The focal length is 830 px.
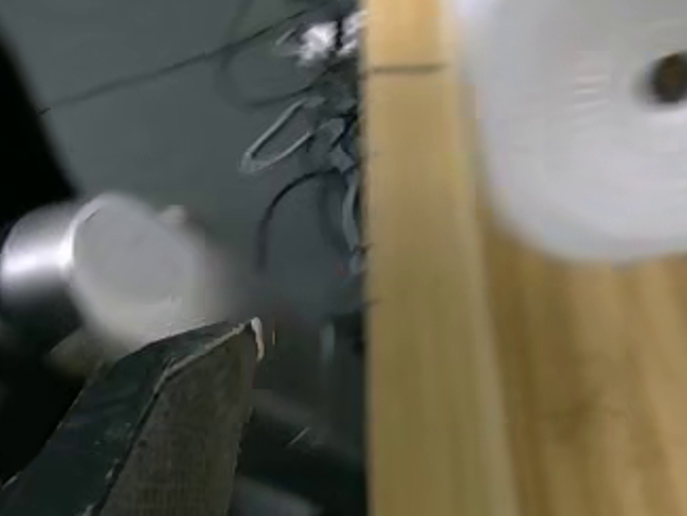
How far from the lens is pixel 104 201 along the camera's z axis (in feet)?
1.33

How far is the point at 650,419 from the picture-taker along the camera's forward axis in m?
0.29

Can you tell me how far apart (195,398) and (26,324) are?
1.027ft

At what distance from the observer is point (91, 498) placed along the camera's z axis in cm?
6.7

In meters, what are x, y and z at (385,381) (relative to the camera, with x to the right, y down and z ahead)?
(0.018, 0.051, 0.335)

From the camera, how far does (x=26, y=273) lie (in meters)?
0.38

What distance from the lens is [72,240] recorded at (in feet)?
1.25

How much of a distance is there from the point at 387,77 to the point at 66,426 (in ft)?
1.38

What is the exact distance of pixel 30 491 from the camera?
0.07 meters

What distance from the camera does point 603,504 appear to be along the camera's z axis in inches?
10.97

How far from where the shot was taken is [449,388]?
0.33 m

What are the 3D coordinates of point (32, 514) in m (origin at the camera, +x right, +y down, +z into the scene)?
(-0.023, 0.020, 0.067)

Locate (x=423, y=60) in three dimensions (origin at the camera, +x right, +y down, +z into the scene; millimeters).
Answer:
(48, -116, 487)

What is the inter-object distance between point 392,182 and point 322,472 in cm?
18.5

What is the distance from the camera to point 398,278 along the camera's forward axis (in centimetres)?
37.0

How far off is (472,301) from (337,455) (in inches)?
6.81

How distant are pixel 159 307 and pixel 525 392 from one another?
0.18 m
